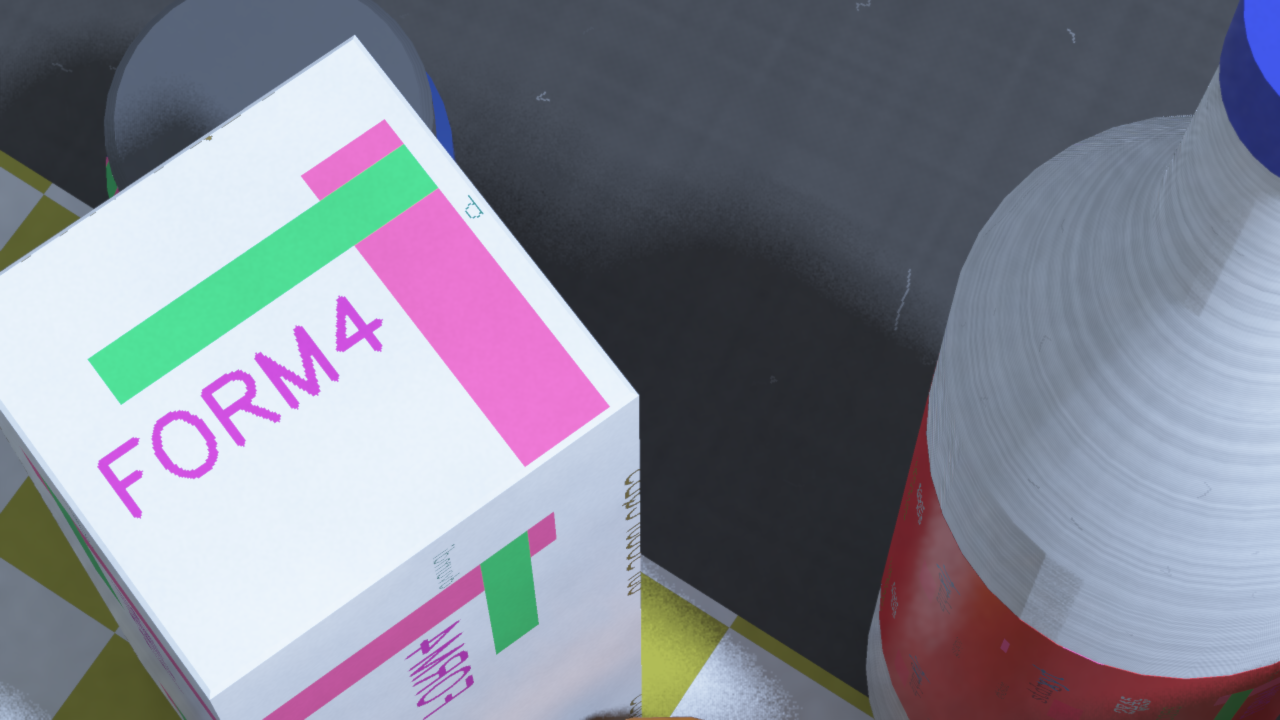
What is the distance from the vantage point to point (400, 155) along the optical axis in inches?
18.46

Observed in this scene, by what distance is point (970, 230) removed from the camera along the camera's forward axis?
0.68 meters

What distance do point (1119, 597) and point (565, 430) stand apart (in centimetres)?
8.1

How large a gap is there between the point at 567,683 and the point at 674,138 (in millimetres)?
151

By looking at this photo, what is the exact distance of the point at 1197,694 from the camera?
0.51 meters

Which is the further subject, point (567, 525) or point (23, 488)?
point (23, 488)

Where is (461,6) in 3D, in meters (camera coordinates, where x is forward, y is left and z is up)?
(0.698, 0.037, 0.074)

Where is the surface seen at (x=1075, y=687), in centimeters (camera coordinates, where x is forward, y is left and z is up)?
(51.4, -6.7, -5.1)

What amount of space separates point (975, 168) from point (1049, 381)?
0.24 metres

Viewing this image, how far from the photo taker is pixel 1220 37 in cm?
69.5

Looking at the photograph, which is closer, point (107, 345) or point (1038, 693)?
point (107, 345)

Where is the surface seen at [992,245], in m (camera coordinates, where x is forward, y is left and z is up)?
(0.473, -0.050, 0.016)

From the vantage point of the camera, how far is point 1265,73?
364 mm

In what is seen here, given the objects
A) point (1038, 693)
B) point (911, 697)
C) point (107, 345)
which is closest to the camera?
point (107, 345)

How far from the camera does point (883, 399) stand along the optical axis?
0.67m

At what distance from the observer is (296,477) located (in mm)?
453

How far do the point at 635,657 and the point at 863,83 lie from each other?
15.4 centimetres

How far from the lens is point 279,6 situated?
1.881 ft

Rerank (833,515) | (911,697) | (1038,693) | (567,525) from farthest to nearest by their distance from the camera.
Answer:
(833,515) → (911,697) → (1038,693) → (567,525)

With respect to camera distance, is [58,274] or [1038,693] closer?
[58,274]

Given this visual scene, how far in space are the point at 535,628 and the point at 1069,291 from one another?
0.408 ft

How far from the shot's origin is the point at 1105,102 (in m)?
0.69
